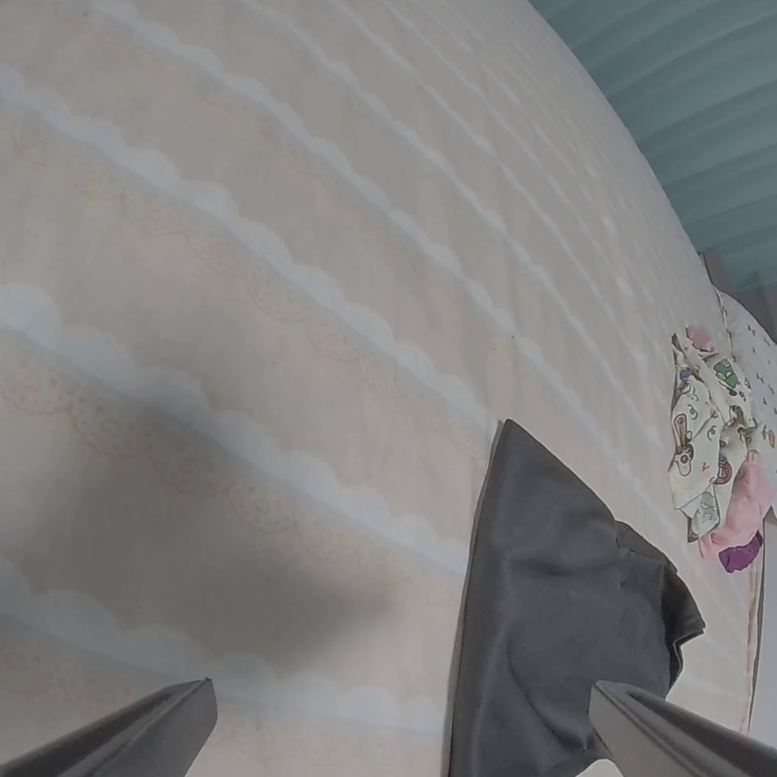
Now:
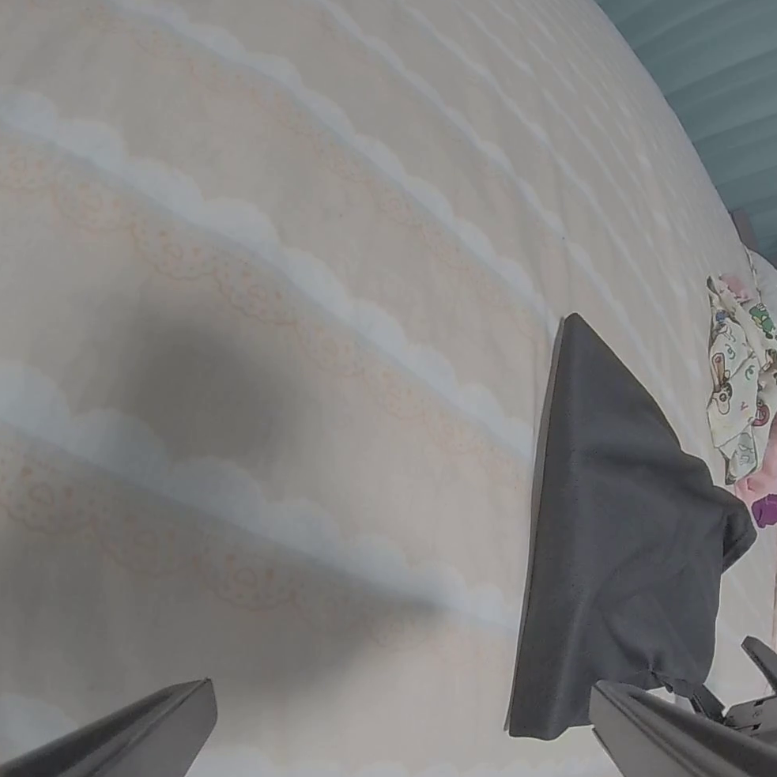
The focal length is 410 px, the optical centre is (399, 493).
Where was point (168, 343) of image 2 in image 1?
[111, 524]
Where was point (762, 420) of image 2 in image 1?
[724, 477]
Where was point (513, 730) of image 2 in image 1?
out of view
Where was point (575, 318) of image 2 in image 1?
[509, 425]
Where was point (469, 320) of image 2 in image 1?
[404, 450]
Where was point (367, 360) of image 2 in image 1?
[298, 512]
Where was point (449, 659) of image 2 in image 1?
[382, 767]
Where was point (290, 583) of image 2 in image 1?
[231, 721]
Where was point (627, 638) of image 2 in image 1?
[570, 720]
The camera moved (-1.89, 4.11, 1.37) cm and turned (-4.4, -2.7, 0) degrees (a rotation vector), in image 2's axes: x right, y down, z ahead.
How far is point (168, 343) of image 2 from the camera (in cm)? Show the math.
Match in image 1: (111, 524)
Lens distortion: too large to triangulate
Depth ≈ 9.8 cm
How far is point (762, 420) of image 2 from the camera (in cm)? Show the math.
Match in image 1: (724, 477)
Lens distortion: too large to triangulate
Depth ≈ 42.1 cm
